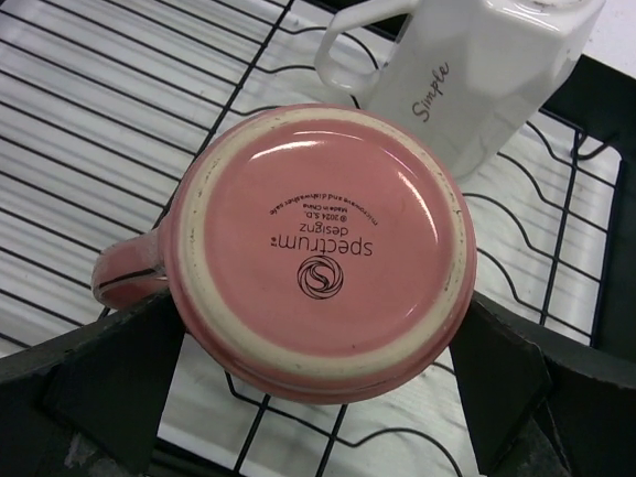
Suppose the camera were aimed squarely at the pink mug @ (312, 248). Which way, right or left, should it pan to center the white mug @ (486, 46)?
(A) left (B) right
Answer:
(B) right
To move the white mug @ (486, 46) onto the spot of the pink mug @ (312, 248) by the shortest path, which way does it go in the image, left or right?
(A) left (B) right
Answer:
(A) left
